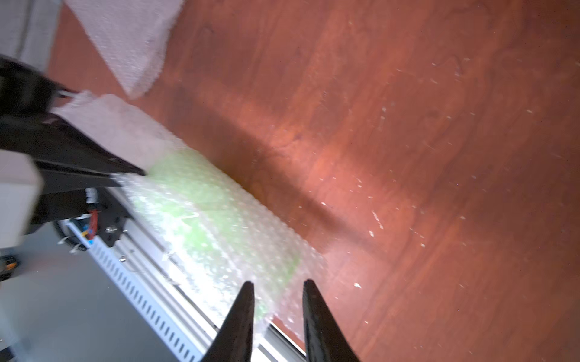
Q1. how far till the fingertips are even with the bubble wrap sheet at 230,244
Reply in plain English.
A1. 6.4 centimetres or so.

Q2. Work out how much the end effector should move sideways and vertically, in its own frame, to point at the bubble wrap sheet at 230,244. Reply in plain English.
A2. You'd move 4.2 centimetres left and 3.2 centimetres down.

